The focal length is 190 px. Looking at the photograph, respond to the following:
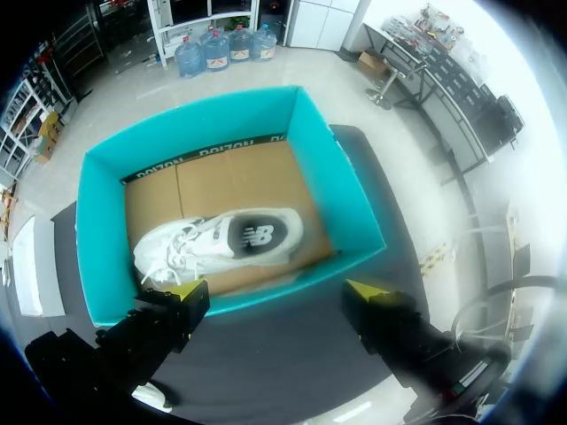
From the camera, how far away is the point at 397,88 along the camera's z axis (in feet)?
6.293

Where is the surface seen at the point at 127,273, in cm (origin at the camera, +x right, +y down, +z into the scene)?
(-28.4, 11.1, 25.5)

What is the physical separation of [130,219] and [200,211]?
166 millimetres

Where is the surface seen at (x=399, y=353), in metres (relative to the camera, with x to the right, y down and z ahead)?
(0.045, 0.052, 0.044)

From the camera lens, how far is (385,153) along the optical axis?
4.824 feet

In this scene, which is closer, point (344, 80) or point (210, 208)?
point (210, 208)

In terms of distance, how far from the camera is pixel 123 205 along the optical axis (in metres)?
0.302

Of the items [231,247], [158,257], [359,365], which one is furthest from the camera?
[359,365]

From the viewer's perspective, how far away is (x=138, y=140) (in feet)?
0.778

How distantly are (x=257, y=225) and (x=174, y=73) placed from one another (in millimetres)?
2373

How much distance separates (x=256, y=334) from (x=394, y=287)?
0.319 metres

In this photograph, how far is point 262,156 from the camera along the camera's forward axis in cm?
38.1

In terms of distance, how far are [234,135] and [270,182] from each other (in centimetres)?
12.1

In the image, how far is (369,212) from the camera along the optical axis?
0.214 metres

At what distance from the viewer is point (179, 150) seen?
0.316m

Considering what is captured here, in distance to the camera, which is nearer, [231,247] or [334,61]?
[231,247]

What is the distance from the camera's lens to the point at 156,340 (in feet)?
0.155
